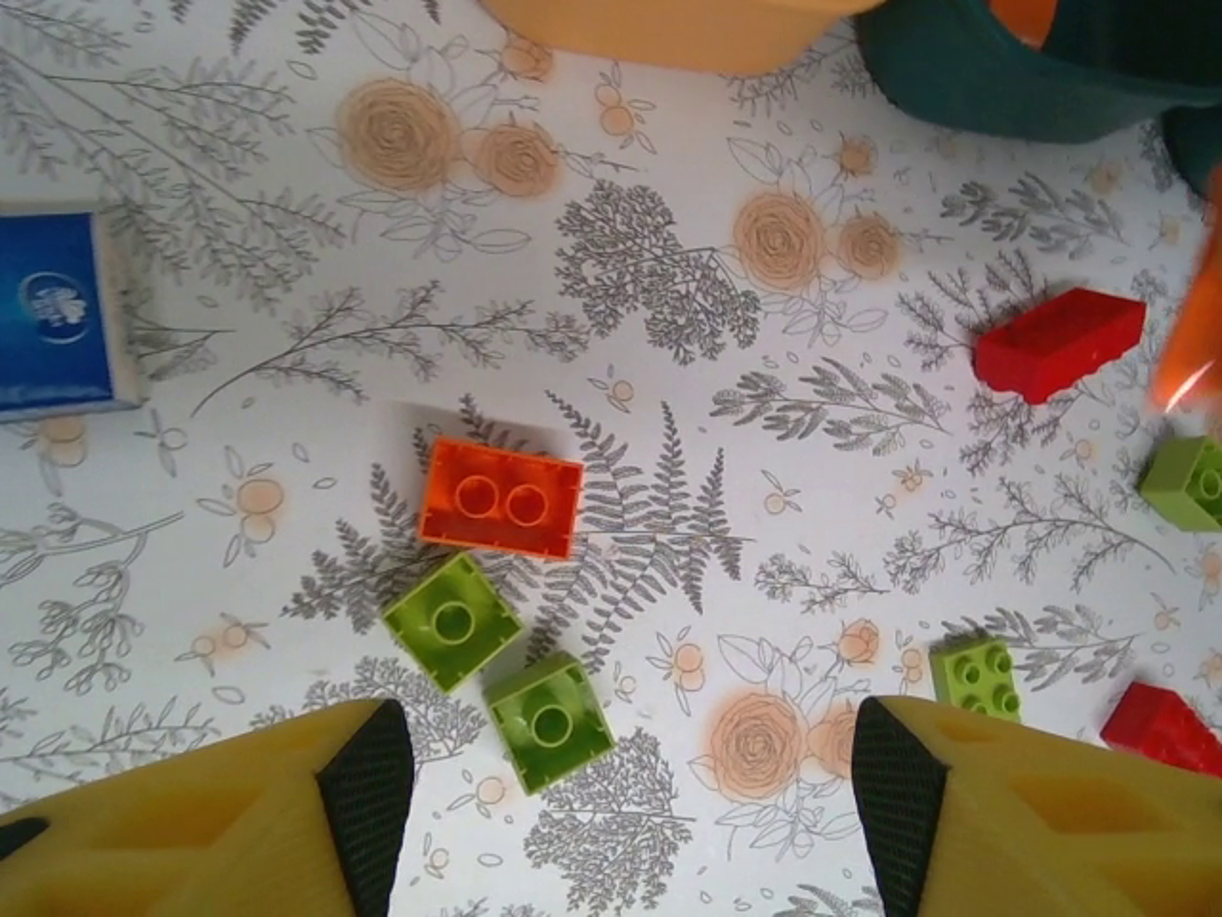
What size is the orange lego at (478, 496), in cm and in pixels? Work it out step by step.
True size ≈ 4.7 cm
Endpoints: (426, 487), (574, 513)
Size in pixels = sqrt((574 - 426)^2 + (513 - 487)^2) = 150 px
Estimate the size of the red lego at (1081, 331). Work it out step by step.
True size ≈ 7.0 cm
Endpoints: (986, 383), (1139, 301)
Size in pixels = sqrt((1139 - 986)^2 + (383 - 301)^2) = 174 px
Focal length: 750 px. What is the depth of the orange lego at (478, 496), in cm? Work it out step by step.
Distance = focal length * true size / size in pixels = 750 * 4.7 / 150 = 23.5 cm
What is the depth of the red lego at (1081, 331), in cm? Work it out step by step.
Distance = focal length * true size / size in pixels = 750 * 7.0 / 174 = 30.2 cm
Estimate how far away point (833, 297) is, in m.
0.300
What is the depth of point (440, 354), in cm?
25.2
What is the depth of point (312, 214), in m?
0.243
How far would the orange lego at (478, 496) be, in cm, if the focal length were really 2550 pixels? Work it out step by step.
Distance = focal length * true size / size in pixels = 2550 * 4.7 / 150 = 79.9 cm
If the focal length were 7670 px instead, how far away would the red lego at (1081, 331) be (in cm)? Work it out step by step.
Distance = focal length * true size / size in pixels = 7670 * 7.0 / 174 = 308.6 cm
